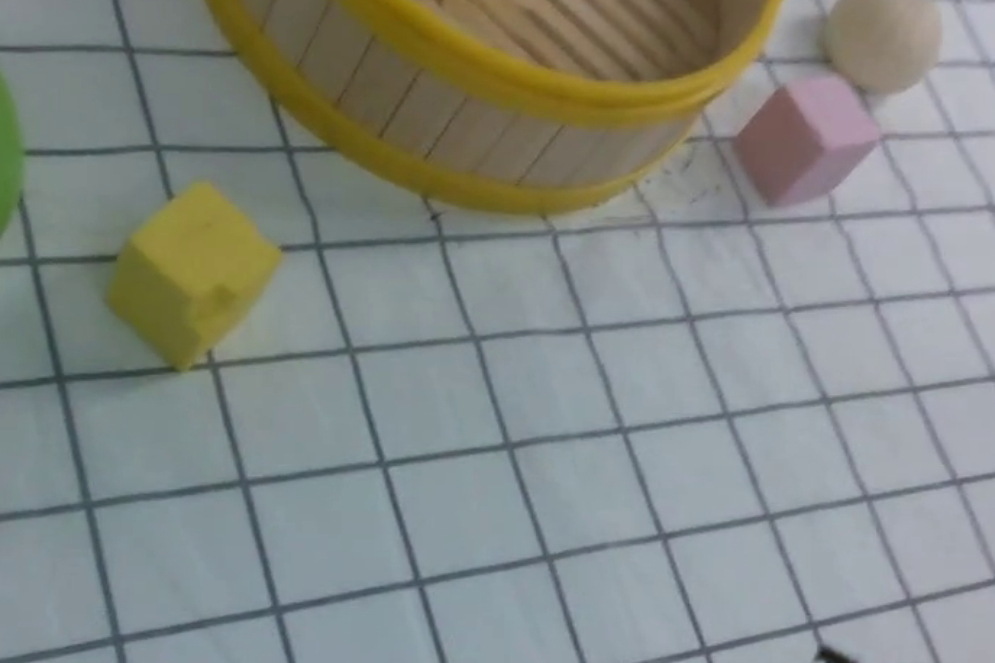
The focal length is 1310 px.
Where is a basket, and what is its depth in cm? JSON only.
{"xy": [487, 90], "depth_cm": 42.2}
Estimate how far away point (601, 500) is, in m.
0.452
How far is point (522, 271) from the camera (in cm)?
48.2
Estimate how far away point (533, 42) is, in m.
0.487
